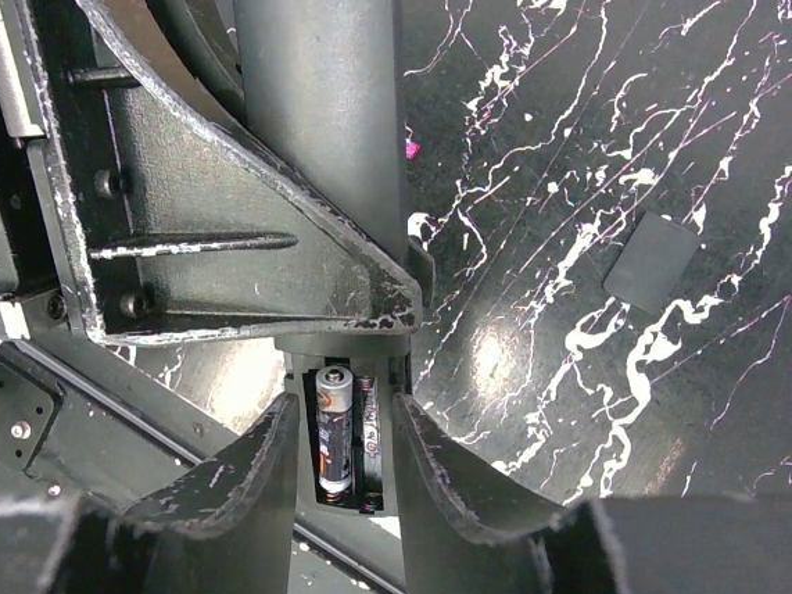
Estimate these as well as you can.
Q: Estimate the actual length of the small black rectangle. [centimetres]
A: 5.6 cm
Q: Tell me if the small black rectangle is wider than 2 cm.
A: yes
